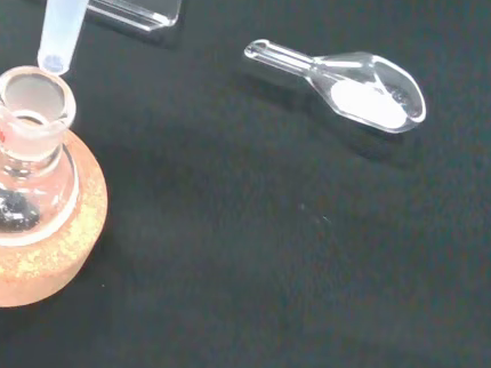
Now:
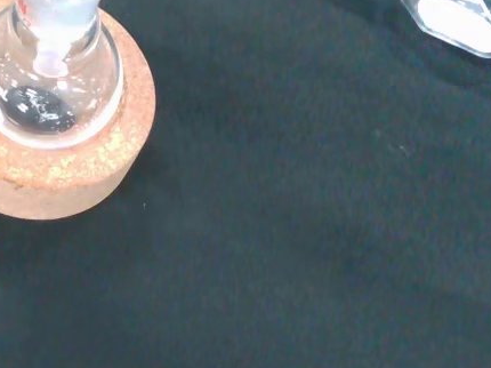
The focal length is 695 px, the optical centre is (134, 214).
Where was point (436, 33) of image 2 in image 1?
[349, 115]
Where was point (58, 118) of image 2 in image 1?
[23, 217]
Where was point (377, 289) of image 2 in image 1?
[311, 346]
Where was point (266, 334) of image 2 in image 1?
out of view
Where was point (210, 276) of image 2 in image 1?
[165, 345]
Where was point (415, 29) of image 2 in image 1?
[329, 112]
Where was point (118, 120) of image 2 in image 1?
[76, 216]
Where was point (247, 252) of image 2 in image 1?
[196, 321]
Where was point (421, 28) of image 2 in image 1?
[336, 111]
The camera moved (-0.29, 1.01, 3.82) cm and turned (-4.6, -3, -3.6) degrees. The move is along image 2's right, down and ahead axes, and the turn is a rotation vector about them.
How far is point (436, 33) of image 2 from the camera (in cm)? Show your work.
Match in image 1: (349, 115)
Lens distortion: small
Without the rotation = (349, 115) rotated by (4.6, 3, 3.6) degrees = (401, 70)
Disparity in y = 70 - 33 = 37 px
Pixels from centre = 70 - 214 = -144 px
Depth = (focal length × move down - pixels from centre × move ahead) / disparity = (695 × 1.01 - (-144) × 3.82) / 37 = (701.95 - (-550.08)) / 37 = 1252.03 / 37 = 33.8 cm
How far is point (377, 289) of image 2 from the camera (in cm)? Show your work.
Match in image 1: (311, 346)
Lens distortion: small
Without the rotation = (311, 346) rotated by (4.6, 3, 3.6) degrees = (341, 302)
Disparity in x = 341 - 377 = -36 px
Pixels from centre = 341 - 134 = 207 px
Depth = (focal length × move right - pixels from centre × move ahead) / disparity = (695 × (-0.29) - 207 × 3.82) / (-36) = (-201.55 - 790.74) / (-36) = -992.29 / (-36) = 27.6 cm
